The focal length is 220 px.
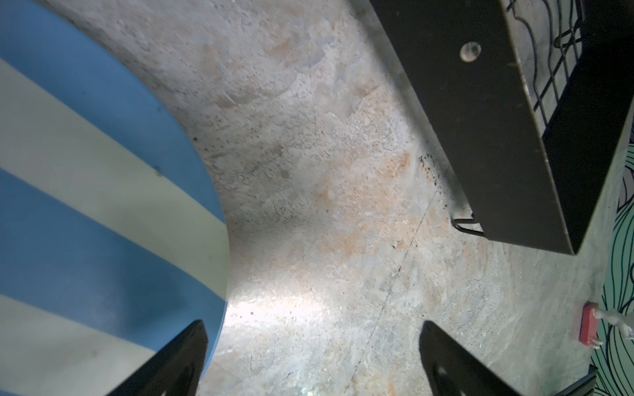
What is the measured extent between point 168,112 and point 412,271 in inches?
7.68

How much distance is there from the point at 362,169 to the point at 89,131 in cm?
14.0

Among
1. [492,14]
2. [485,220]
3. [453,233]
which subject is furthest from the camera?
[453,233]

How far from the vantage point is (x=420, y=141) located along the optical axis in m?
0.180

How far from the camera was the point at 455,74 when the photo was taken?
11.5 cm

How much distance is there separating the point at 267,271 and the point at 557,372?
58.2cm

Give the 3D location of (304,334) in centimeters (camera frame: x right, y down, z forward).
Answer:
(-0.5, 8.0, 14.4)

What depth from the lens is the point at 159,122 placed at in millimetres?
93

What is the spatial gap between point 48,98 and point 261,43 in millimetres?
90

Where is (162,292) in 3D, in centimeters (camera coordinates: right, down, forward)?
(-6.9, 3.8, 10.1)

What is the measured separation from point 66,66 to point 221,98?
0.053 meters

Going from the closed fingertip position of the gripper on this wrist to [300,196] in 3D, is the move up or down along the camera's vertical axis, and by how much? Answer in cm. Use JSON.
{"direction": "up", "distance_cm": 5.4}

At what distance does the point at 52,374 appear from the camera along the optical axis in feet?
0.299

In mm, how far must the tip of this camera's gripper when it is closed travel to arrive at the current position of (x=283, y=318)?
48

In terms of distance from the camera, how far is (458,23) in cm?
10.0

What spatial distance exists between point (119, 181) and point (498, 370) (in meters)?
0.424

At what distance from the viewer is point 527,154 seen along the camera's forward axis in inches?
4.67

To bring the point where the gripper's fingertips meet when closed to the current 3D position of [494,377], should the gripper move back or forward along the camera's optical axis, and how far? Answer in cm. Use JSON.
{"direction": "back", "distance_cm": 2.9}

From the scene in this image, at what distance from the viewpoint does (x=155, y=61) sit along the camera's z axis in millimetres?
99

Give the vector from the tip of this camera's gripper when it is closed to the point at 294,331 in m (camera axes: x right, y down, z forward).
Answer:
(-0.011, 0.025, 0.047)

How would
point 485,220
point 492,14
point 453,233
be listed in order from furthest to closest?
1. point 453,233
2. point 485,220
3. point 492,14

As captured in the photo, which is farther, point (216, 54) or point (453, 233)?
point (453, 233)

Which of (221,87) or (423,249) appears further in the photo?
(423,249)

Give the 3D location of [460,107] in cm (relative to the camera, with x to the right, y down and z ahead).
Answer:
(8.3, -5.0, 12.5)

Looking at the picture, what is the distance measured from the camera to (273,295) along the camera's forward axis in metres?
0.132

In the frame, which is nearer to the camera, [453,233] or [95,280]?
[95,280]

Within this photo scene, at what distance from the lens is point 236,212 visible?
0.390 ft
